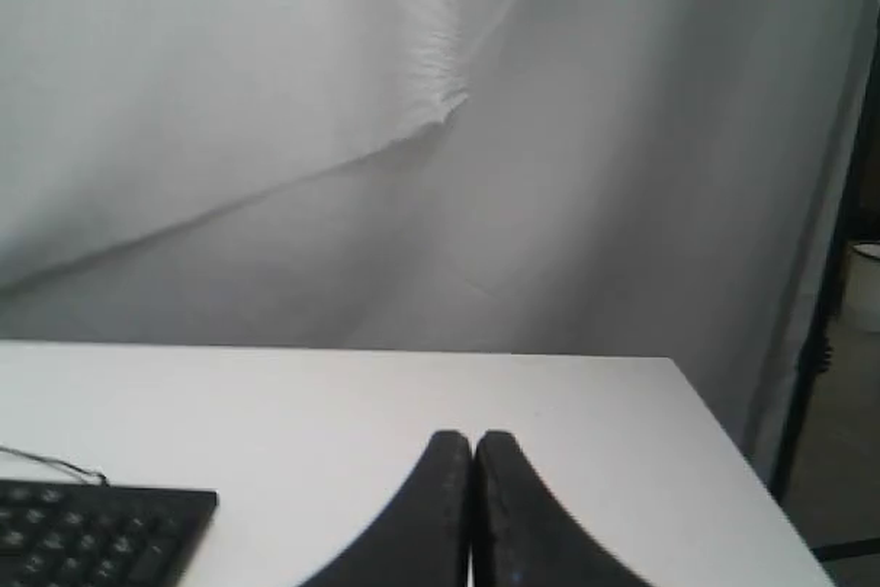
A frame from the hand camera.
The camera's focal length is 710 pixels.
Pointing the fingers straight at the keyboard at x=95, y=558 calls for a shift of 20.5 centimetres to the left and 19.4 centimetres down.
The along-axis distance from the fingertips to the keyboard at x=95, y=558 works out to 23.4 centimetres.
